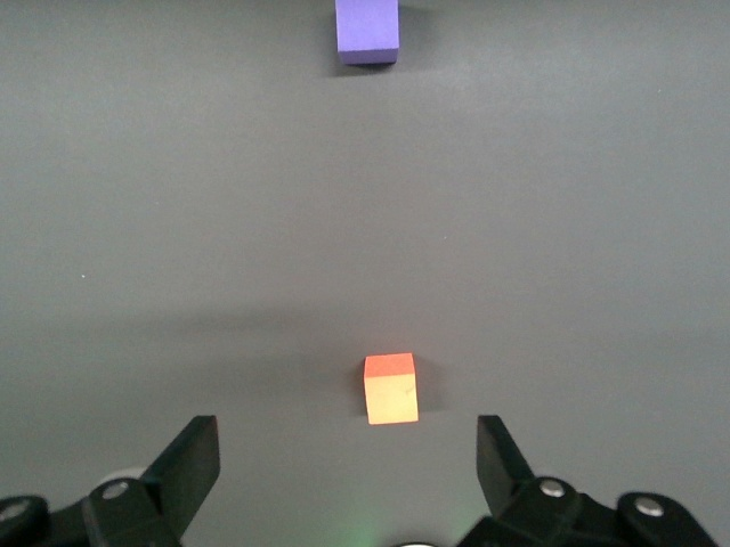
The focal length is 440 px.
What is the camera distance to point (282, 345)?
0.583 m

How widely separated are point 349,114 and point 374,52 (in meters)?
0.076

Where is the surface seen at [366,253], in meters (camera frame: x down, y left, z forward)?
(-0.027, 0.002, 0.549)

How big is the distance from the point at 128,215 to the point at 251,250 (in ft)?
0.521

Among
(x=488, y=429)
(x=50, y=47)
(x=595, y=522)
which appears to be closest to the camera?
(x=595, y=522)

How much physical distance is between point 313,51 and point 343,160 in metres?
0.124

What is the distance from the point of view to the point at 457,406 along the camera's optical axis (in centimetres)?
59.6

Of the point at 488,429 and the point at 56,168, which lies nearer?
the point at 488,429

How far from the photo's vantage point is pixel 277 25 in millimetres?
490

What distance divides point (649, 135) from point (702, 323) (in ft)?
0.822

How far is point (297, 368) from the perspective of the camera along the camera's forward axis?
1.937 ft

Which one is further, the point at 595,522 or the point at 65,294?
the point at 65,294

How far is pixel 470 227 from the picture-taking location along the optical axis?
1.764ft

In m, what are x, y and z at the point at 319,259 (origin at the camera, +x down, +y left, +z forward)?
(-0.020, 0.060, 0.553)

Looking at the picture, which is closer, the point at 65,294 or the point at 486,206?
the point at 486,206

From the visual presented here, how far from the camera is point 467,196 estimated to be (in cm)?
52.9

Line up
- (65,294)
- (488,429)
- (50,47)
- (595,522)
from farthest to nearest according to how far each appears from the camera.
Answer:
(65,294), (50,47), (488,429), (595,522)

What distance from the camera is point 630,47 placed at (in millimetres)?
485

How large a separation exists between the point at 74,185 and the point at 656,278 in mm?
731

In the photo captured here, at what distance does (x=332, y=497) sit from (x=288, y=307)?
0.295 meters

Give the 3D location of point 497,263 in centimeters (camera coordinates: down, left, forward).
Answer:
(-1.4, -16.1, 54.8)

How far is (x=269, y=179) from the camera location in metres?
0.531

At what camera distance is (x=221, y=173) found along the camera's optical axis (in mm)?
531
